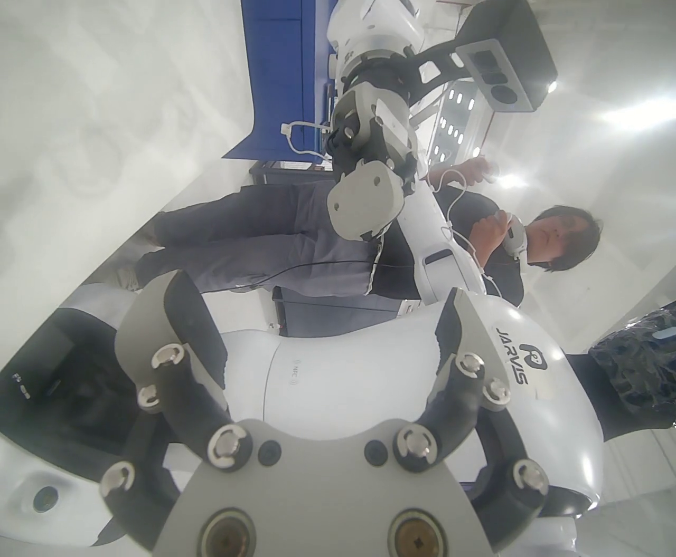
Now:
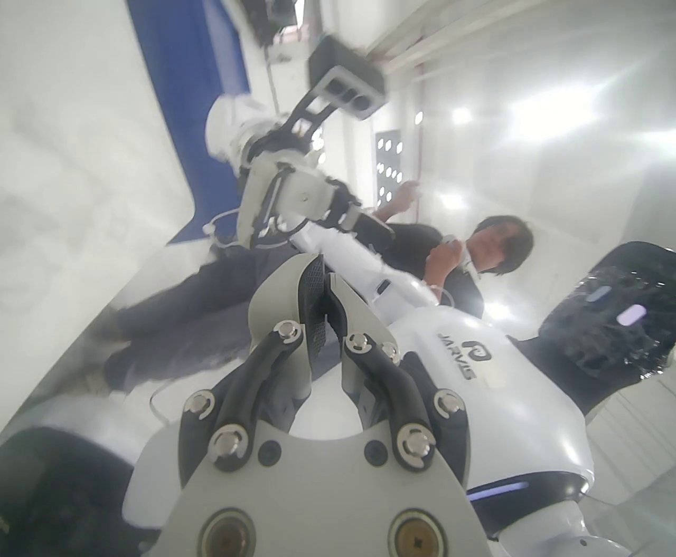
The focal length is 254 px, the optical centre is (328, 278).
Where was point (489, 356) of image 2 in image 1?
[544, 366]
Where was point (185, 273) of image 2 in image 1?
[224, 191]
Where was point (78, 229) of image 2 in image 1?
[145, 120]
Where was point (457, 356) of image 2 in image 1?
[512, 357]
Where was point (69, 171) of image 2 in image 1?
[144, 48]
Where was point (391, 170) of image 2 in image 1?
[452, 128]
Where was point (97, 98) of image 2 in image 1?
out of view
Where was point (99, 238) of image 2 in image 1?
[164, 136]
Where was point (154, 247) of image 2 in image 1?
[212, 158]
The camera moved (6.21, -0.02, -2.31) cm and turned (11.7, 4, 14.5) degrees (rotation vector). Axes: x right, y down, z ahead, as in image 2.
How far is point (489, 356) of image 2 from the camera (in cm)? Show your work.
In image 1: (544, 366)
Lens distortion: too large to triangulate
Depth by eye ≈ 30.5 cm
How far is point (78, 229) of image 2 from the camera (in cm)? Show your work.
In image 1: (145, 120)
Lens distortion: too large to triangulate
Depth by eye ≈ 31.0 cm
